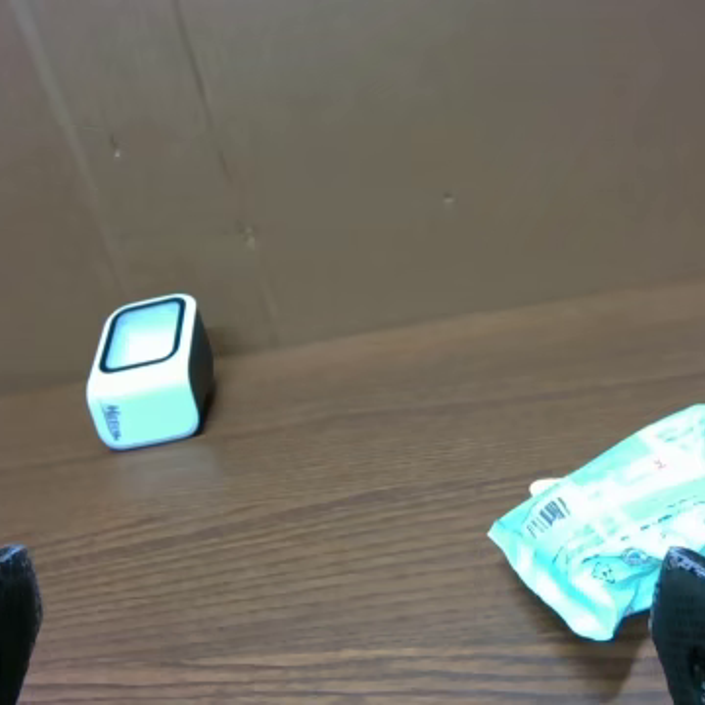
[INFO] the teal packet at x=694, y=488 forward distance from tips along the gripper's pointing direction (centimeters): 16
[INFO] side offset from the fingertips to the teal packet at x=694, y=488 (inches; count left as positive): -6
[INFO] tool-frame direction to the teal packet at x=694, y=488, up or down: down
